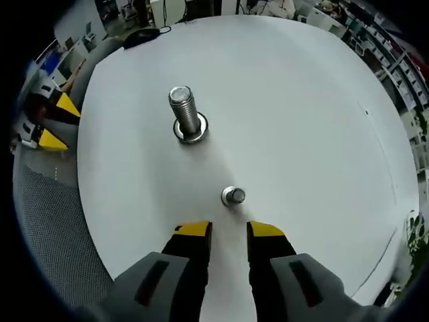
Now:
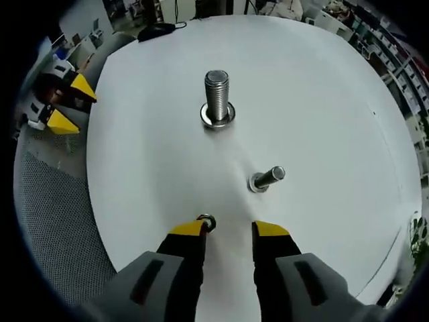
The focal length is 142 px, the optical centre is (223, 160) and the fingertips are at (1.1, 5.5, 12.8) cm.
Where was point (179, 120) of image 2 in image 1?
[157, 133]
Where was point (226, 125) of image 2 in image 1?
[199, 138]
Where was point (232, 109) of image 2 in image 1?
[205, 120]
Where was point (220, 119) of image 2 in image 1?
[192, 133]
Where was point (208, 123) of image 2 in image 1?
[181, 138]
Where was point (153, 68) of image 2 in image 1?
[136, 78]
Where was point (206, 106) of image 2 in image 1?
[177, 122]
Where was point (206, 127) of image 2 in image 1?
[180, 141]
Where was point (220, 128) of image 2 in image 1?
[194, 141]
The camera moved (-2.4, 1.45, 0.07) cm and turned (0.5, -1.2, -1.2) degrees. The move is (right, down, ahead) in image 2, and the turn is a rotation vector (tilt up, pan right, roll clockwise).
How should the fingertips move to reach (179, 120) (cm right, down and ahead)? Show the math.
Match in image 1: (157, 133)
Lens distortion: too large to triangulate
Depth ≈ 15.9 cm
Right of the camera ≈ -5.2 cm
Down from the camera ≈ -4.8 cm
From the fingertips = (right, down, depth) - fingertips = (-5.2, -4.8, 15.9) - (1.1, 5.5, 12.8) = (-6.3, -10.3, 3.1) cm
Is that point where the fingertips would close? no
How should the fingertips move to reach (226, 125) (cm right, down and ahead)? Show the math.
Match in image 1: (199, 138)
Lens distortion: small
Corrected for the turn = (199, 138) rotated by (-0.5, 1.2, 1.2) degrees = (203, 139)
Shift in x = 203 - 226 = -23 px
Pixels from centre = 203 - 223 = -20 px
Depth = (focal length · move right - pixels from centre · move ahead) / shift = (142 · (-2.4) - (-20) · 0.07) / (-23) = (-340.8 - (-1.4)) / (-23) = -339.4 / (-23) = 14.8 cm
Right of the camera ≈ 0.3 cm
Down from the camera ≈ -3.8 cm
From the fingertips = (right, down, depth) - fingertips = (0.3, -3.8, 14.8) - (1.1, 5.5, 12.8) = (-0.8, -9.3, 2.0) cm
Is that point where the fingertips would close? no
